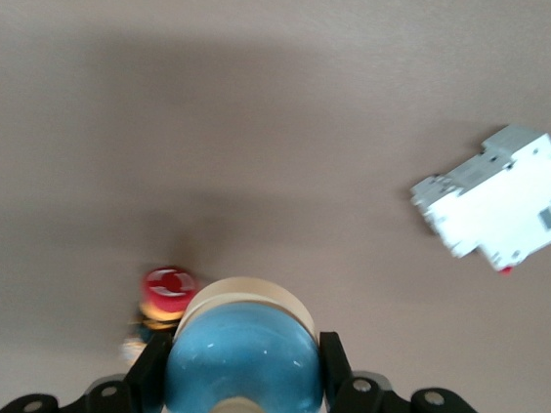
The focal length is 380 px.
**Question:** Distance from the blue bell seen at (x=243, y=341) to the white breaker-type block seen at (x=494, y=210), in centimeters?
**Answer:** 17.8 centimeters

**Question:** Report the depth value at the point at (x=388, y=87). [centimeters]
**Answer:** 23.3 centimeters

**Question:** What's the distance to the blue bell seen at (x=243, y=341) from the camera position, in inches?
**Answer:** 4.9 inches

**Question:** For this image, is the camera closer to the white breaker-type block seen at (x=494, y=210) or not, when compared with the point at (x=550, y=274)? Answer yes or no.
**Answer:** yes

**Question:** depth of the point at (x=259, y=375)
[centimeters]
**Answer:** 12.1 centimeters

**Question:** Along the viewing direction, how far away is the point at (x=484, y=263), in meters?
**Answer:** 0.276 meters

